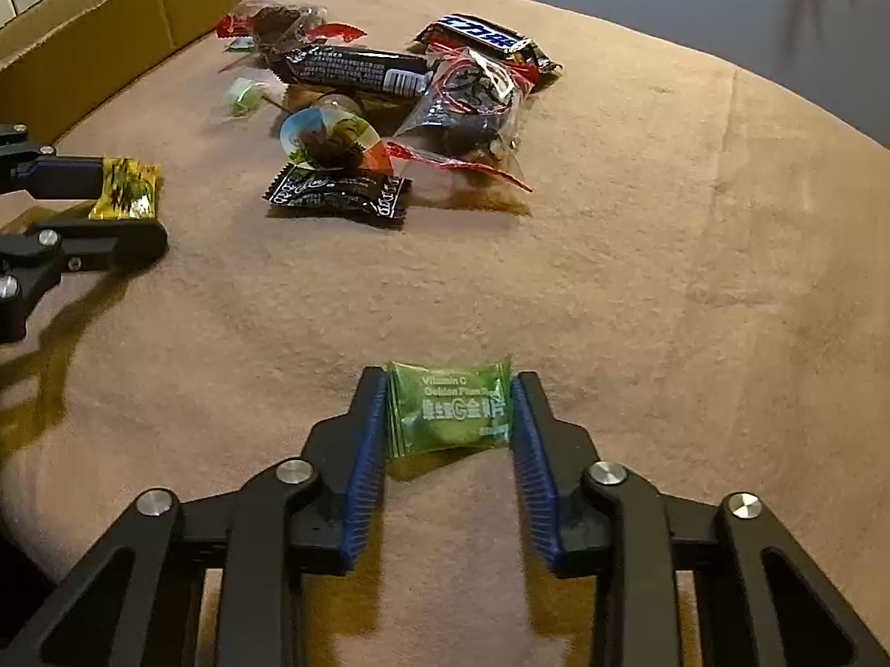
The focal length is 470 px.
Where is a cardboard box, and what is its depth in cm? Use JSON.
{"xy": [96, 33], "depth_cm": 19.5}
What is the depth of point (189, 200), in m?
0.170
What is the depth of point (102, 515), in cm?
9.2
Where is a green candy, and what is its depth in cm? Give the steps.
Location: (439, 408)
Edge pixels: (448, 367), (452, 447)
Size in pixels = sqrt((452 - 448)^2 + (447 - 367)^2) = 80 px
Physical size ≈ 2.0 cm
Depth = focal length * physical size / size in pixels = 470 * 2.0 / 80 = 11.8 cm
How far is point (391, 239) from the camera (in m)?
0.159
